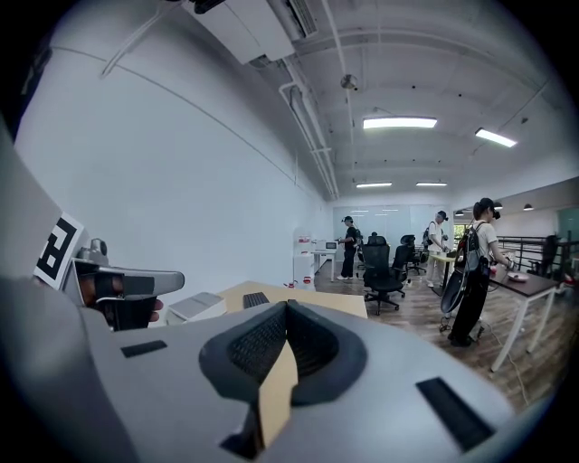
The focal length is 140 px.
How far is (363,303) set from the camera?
73.6 cm

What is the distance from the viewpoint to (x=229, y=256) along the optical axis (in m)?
1.033

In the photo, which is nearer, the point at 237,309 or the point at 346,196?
the point at 237,309

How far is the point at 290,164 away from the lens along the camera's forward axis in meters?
2.196

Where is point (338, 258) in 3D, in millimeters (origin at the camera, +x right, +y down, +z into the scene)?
(1899, 884, 4962)

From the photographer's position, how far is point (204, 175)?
0.814m

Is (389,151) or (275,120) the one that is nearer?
(275,120)

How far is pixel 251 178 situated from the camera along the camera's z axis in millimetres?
1274

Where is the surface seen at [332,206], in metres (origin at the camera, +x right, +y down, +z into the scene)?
(1.614, -1.041, 4.844)

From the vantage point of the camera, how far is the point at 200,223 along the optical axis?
2.643ft

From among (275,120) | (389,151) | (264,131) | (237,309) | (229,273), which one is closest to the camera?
(237,309)

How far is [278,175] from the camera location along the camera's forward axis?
1.786m

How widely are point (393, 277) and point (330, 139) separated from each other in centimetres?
341.6

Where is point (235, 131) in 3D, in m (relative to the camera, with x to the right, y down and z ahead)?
(-0.483, -0.944, 1.028)

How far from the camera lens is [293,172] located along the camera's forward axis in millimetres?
2276

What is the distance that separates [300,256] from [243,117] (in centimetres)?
198.7

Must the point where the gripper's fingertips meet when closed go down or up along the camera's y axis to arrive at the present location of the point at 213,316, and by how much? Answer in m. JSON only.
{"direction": "down", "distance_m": 0.347}

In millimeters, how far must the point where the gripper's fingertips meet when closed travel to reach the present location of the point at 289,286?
1785

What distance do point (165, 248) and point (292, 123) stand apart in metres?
2.921

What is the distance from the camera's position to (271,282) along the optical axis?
1617 mm

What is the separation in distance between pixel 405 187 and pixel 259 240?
5295 mm

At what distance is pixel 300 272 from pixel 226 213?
5.084ft

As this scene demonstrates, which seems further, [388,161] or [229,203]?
[388,161]

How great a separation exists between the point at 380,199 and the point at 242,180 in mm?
4792

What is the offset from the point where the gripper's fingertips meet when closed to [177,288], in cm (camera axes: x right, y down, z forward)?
(-13.6, 1.6, 3.5)

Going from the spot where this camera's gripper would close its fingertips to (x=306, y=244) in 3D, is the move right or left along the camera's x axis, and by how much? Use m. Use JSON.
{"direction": "right", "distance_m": 0.289}

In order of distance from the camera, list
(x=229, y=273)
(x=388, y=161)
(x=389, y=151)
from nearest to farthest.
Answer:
(x=229, y=273) → (x=389, y=151) → (x=388, y=161)
